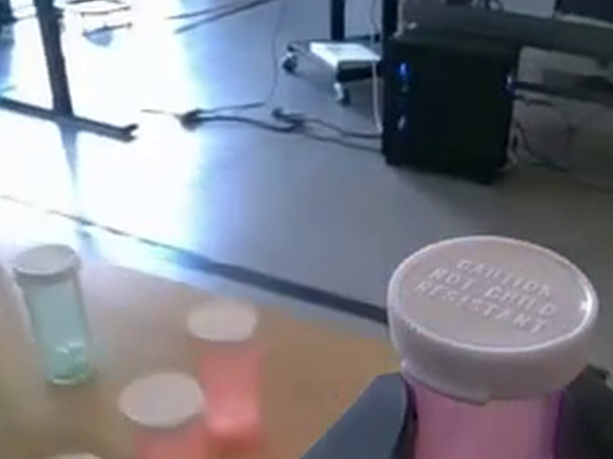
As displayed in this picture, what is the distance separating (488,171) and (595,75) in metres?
0.862

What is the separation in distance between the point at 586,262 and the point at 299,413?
7.253 feet

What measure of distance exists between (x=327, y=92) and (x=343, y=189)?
1009 millimetres

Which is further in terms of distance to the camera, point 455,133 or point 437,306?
point 455,133

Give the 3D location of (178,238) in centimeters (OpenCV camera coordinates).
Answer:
(-39.6, 3.3, 248.9)

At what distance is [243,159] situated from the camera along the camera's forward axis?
3010mm

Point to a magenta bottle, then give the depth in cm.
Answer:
(476, 434), 9.1 cm

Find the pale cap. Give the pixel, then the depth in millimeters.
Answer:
(492, 311), 90 millimeters

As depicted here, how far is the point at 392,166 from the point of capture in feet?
9.828

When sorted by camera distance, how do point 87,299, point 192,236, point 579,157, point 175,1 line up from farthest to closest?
point 175,1 > point 579,157 > point 192,236 > point 87,299

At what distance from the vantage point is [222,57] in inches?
161.95

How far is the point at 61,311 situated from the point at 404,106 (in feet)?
8.593

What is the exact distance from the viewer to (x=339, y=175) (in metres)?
2.898

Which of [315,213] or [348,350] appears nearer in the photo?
[348,350]

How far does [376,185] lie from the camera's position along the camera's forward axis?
9.323 feet

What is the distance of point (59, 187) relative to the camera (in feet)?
9.221

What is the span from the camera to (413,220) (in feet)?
8.531

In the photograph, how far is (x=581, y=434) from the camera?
82 mm

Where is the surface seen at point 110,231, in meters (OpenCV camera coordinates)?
(-0.610, 0.012, 2.518)
